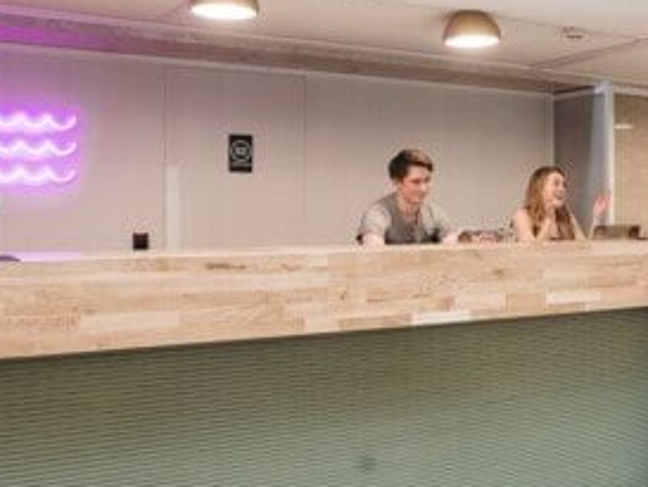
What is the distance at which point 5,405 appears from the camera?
2.36 meters

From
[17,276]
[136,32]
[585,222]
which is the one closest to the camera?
[17,276]

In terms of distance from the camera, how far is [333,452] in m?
2.81

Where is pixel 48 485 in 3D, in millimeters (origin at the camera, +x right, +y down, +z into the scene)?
(-747, 665, 2422)

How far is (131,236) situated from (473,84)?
2724 millimetres

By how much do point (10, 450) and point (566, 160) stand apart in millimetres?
5051

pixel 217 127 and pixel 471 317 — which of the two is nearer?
pixel 471 317

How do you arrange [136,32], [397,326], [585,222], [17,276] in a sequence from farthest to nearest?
[585,222], [136,32], [397,326], [17,276]

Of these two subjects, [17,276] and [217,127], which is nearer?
[17,276]

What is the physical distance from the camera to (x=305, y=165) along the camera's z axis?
565 centimetres

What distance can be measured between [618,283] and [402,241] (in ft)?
4.25

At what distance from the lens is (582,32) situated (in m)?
4.76

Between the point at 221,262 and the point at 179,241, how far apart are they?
2.91 m

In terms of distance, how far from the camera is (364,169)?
5.86m

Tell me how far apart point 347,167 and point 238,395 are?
3.33m

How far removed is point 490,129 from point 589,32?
1606 millimetres

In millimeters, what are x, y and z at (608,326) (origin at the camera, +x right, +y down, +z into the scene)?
(1184, 343, 3355)

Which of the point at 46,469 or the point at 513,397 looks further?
the point at 513,397

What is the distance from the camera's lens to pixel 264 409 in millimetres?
2694

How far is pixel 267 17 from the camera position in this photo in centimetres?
470

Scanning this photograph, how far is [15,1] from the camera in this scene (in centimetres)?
442

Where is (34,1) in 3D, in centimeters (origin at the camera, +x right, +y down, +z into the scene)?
(-145, -124, 441)

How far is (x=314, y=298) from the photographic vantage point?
257cm
